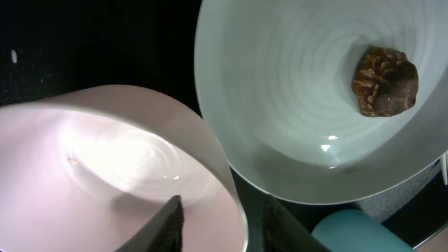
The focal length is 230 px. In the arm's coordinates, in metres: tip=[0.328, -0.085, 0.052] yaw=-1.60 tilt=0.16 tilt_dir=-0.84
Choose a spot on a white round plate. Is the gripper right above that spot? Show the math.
White round plate: pixel (320, 155)
Where the gripper would land: (212, 148)
Offset right in the picture ≈ 0.077 m
Offset up in the picture ≈ -0.010 m
Picture right, in the arm's axes = (cos(yaw), sin(yaw)) = (cos(-1.60), sin(-1.60)) = (-0.029, -1.000)
Picture up, in the arm's axes = (-sin(yaw), cos(yaw)) = (1.000, -0.029)
Move = offset right × picture right + offset up × picture up = 0.077 × (-0.029, -1.000) + (-0.010) × (1.000, -0.029) = (-0.012, -0.077) m
New position = tip + move = (0.328, -0.085) + (-0.012, -0.077) = (0.316, -0.162) m
Distance to move = √((-0.012)² + (-0.077)²) = 0.078 m
Lined up (within 0.02 m)? 0.078 ≥ 0.02, so no
